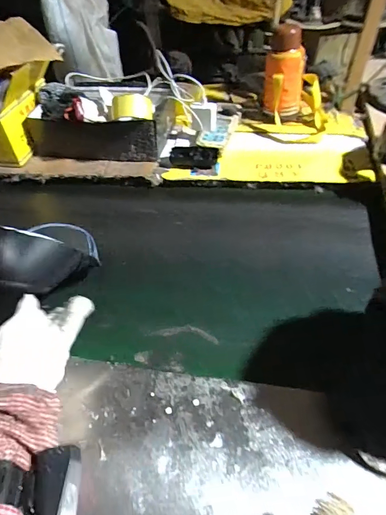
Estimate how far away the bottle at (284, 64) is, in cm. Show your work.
Endpoints: (291, 23), (280, 116)
True size ≈ 22.5 cm
Size in pixels = √((291 − 280)² + (116 − 23)²) = 94 px
Focal length ≈ 360 px
Depth = focal length × true size ÷ size in pixels = 360 × 22.5 ÷ 94 = 86.2 cm
